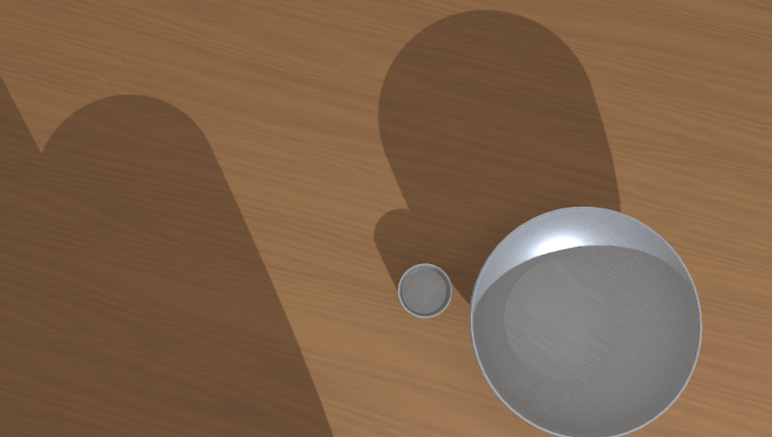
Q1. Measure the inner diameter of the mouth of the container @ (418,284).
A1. 0.032 m

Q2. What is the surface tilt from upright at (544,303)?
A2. 90°

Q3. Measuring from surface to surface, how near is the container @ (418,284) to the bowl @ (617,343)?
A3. 0.018 m

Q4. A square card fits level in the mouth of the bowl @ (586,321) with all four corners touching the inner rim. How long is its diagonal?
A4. 0.132 m

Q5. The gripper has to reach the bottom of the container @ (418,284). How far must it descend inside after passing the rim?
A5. 0.014 m

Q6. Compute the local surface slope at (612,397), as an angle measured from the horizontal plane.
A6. 50°

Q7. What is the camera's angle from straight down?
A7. 6°

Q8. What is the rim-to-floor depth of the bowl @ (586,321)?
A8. 0.055 m

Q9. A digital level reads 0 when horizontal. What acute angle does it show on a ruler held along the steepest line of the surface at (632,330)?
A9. 38°

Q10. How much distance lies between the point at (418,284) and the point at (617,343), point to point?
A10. 0.135 m

